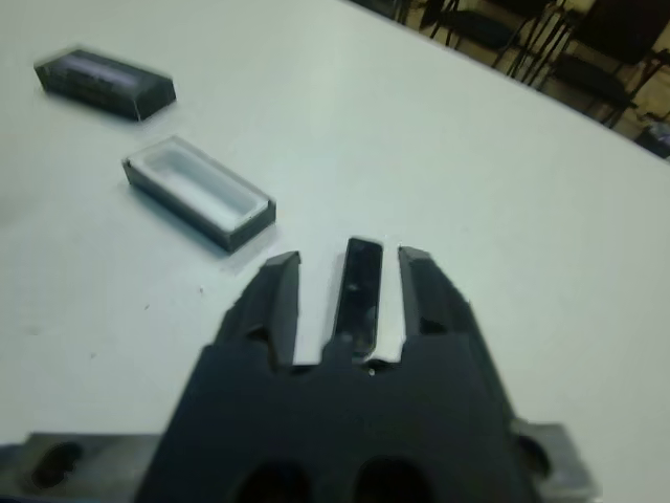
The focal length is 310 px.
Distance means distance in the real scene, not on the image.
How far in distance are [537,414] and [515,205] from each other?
217 mm

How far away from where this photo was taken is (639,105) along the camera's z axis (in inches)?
82.28

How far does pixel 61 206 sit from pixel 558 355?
1.267 ft

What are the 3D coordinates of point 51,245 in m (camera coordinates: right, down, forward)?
(-0.195, -0.015, 0.202)

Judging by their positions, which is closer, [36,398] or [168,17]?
[36,398]

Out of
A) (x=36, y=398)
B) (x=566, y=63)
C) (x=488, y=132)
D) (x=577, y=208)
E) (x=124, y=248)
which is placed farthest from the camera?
(x=566, y=63)

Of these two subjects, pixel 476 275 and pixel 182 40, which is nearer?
pixel 476 275

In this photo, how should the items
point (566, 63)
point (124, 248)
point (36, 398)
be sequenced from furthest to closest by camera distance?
1. point (566, 63)
2. point (124, 248)
3. point (36, 398)

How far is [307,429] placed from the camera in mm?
49

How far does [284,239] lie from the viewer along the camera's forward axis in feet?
0.80

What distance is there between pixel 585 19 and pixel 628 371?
8.641 feet

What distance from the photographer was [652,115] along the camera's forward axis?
81.79 inches

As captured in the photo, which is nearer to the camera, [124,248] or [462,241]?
[124,248]

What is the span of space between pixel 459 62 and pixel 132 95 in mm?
512

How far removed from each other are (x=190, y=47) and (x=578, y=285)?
514mm

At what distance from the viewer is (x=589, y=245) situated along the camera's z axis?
1.067 feet

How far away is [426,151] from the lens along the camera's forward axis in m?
0.36

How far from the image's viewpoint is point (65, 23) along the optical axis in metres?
0.37

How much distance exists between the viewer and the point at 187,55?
1.226 ft

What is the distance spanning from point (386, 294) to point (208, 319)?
0.12 metres

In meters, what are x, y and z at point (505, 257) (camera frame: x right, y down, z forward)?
(0.148, -0.011, 0.288)

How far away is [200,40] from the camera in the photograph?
0.40m

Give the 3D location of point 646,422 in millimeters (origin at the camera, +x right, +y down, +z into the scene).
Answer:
(223, 114, 222)
